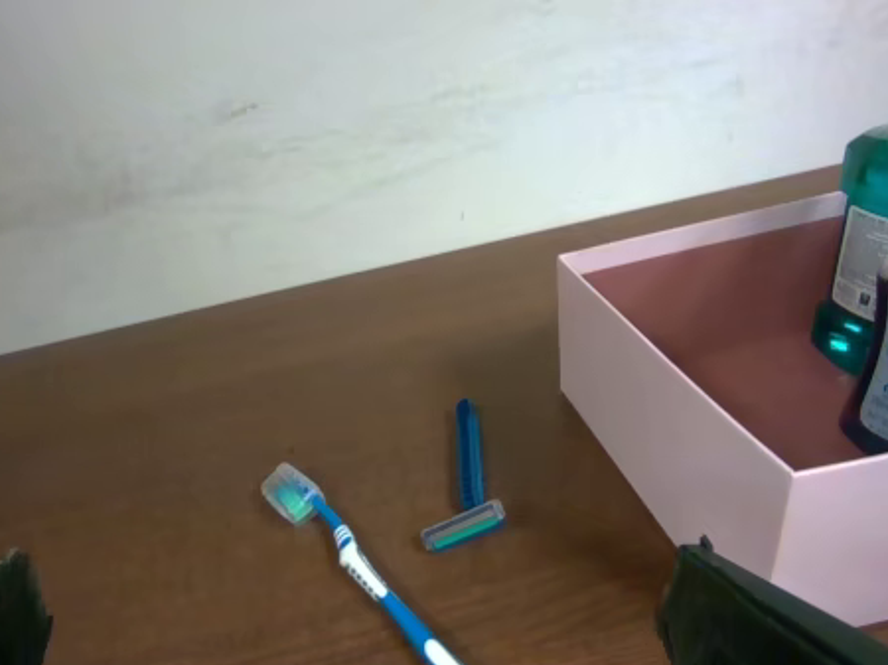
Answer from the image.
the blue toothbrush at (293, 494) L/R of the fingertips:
left
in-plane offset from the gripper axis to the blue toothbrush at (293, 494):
1.4 inches to the left; 6.0 inches down
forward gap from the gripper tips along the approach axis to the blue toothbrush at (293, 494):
8.4 inches
